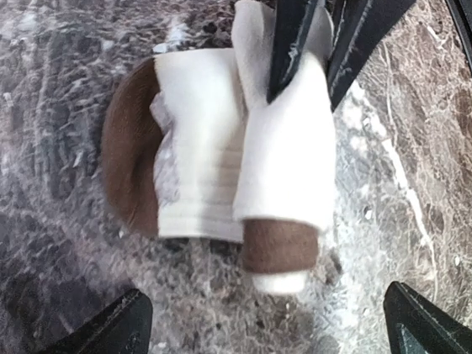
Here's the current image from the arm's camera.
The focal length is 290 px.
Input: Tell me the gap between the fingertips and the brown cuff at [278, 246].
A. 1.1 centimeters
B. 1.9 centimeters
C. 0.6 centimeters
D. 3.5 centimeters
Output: D
